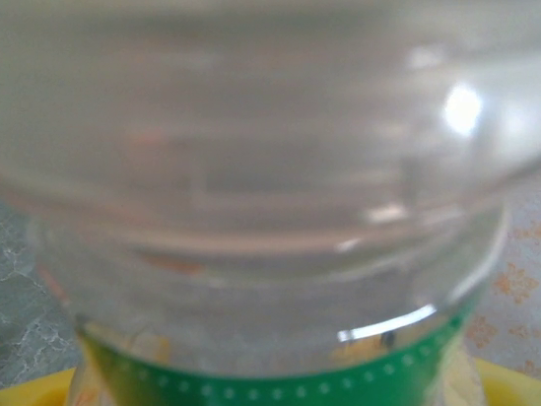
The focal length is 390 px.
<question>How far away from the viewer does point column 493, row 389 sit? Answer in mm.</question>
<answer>66 millimeters</answer>
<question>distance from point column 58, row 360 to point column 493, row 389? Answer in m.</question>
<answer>0.227 meters</answer>
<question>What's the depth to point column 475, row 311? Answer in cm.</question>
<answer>55.8 centimeters</answer>
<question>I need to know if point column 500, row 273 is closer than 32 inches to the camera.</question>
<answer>yes</answer>
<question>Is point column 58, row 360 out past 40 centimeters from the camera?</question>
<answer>no</answer>
